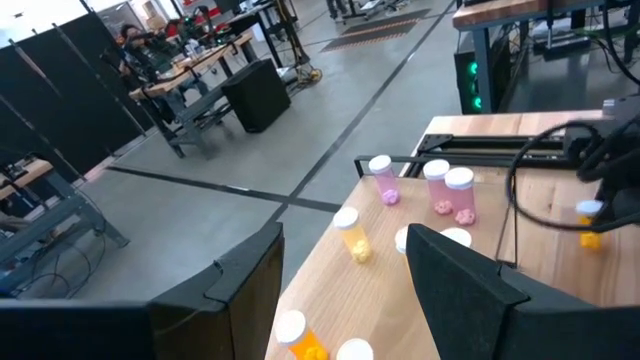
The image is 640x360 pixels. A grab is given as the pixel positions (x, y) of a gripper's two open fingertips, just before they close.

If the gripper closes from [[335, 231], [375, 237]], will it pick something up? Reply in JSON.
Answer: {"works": true}

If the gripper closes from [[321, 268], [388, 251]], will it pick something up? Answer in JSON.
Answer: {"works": false, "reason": "misses"}

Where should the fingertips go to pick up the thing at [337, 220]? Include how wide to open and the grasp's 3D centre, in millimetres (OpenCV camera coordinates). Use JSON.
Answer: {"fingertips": [[322, 244], [388, 227]], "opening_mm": 72, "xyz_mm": [35, 57, 343]}

